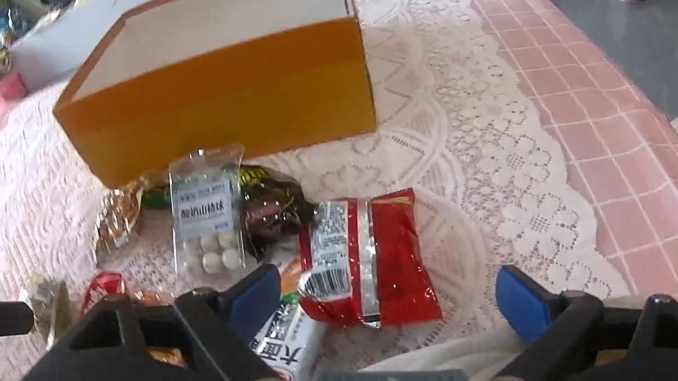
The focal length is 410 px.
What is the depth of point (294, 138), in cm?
35.6
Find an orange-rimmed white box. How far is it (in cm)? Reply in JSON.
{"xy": [253, 56], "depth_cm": 28.9}
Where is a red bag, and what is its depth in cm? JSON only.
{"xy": [363, 273], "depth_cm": 23.5}
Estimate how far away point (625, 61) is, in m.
1.12
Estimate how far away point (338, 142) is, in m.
0.37
